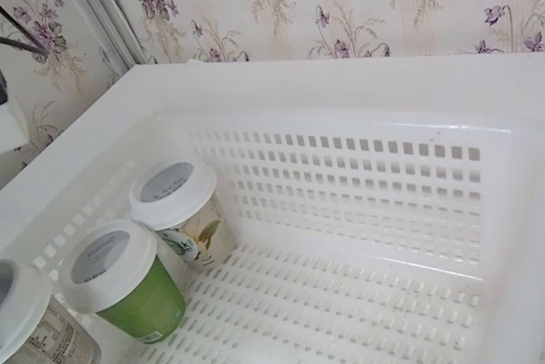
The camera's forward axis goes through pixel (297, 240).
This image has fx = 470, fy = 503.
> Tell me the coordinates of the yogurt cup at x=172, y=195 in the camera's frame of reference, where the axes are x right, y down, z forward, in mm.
(-105, -30, 366)
